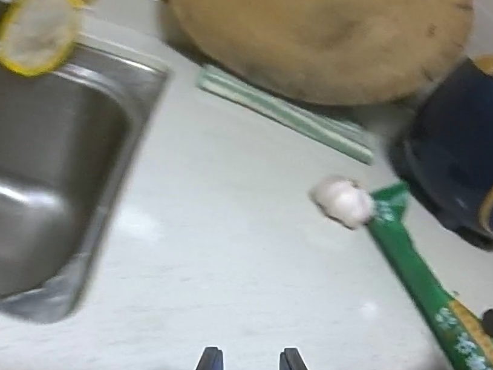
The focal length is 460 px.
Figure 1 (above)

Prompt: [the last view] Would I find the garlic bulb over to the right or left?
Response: Right.

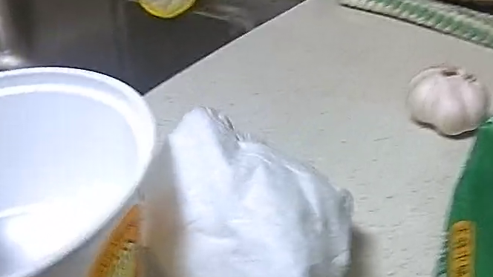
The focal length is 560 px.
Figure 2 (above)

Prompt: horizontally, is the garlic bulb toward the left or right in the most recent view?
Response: Right.

